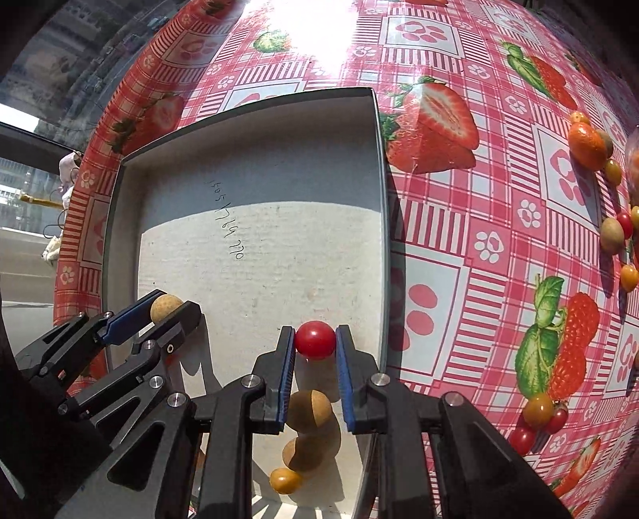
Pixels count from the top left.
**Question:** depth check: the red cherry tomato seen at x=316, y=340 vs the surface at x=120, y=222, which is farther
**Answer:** the surface at x=120, y=222

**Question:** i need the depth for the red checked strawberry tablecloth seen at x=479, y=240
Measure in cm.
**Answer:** 11 centimetres

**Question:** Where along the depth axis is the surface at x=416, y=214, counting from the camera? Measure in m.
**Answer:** 0.12 metres

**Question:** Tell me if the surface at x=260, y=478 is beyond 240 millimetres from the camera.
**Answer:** no

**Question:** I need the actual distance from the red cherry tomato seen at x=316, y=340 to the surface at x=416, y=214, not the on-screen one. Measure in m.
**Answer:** 0.08 metres

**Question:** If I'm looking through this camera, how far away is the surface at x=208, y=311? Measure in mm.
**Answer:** 150 millimetres

